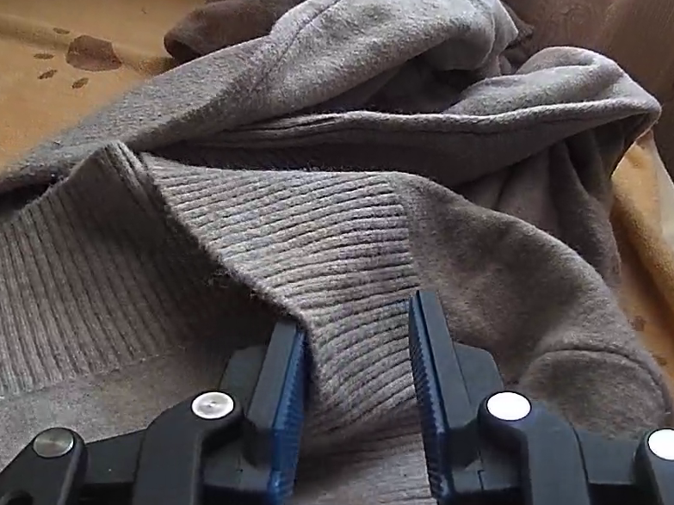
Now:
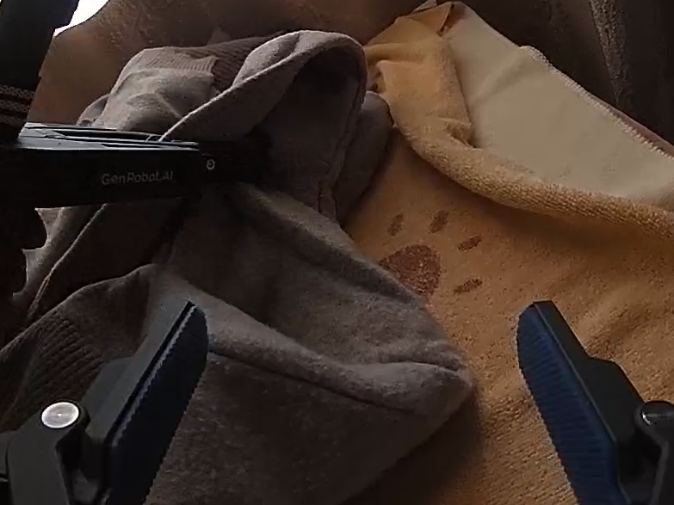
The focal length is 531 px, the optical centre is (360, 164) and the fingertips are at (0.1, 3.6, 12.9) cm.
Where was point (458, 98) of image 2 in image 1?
[658, 224]
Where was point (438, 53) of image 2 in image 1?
[653, 175]
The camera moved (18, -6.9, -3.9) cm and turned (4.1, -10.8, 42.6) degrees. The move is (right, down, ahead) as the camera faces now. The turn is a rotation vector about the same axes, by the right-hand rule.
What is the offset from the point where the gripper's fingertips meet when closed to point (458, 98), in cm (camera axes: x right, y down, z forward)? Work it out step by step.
Same point in image 1: (658, 224)
Lens distortion: too large to triangulate
Estimated depth ≈ 31.0 cm
Right of the camera = (x - centre x) · depth / focal length = (458 - 360) · 31.0 / 531 = 5.7 cm
Down from the camera = (y - centre y) · depth / focal length = (98 - 164) · 31.0 / 531 = -3.9 cm
Offset = (right, down, depth) - fingertips = (5.7, -3.9, 31.0) - (0.1, 3.6, 12.9) = (5.6, -7.5, 18.1) cm
Would the fingertips close on that exact spot? no
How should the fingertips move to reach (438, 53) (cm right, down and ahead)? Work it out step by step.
Same point in image 1: (653, 175)
Lens distortion: too large to triangulate
Estimated depth ≈ 35.4 cm
Right of the camera ≈ 5.3 cm
Down from the camera ≈ -7.6 cm
Offset = (right, down, depth) - fingertips = (5.3, -7.6, 35.4) - (0.1, 3.6, 12.9) = (5.2, -11.2, 22.5) cm
Would the fingertips close on that exact spot? no
